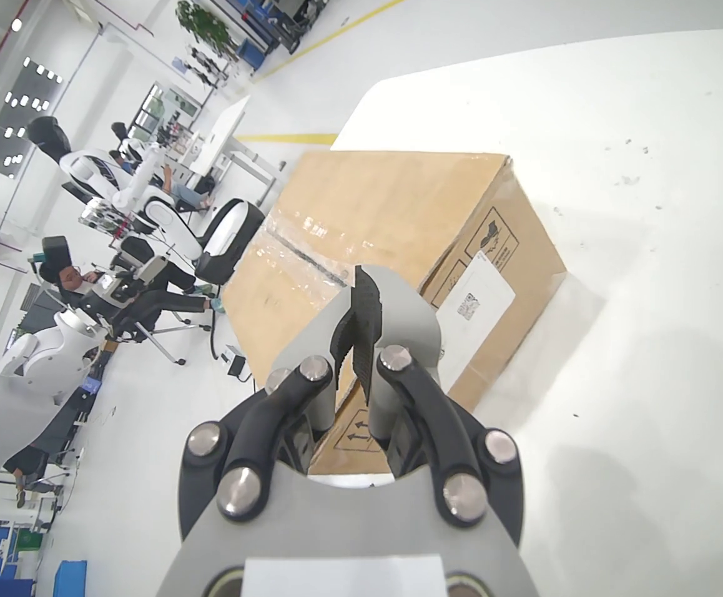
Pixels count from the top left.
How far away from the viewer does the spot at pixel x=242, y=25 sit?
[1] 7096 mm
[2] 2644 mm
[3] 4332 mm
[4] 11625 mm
[3] 4332 mm
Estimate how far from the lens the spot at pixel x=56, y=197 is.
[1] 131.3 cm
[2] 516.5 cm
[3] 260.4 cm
[2] 516.5 cm
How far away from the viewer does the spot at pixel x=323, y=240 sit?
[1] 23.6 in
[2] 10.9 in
[2] 10.9 in
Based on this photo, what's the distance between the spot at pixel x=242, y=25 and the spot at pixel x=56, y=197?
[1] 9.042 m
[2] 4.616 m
[2] 4.616 m
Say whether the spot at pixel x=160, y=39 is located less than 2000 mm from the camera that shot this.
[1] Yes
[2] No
[2] No
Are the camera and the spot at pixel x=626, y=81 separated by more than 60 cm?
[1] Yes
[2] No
[2] No
